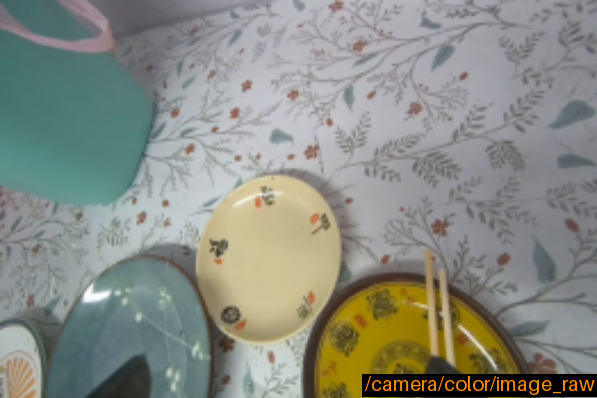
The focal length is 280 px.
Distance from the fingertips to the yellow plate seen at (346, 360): 154 millimetres.
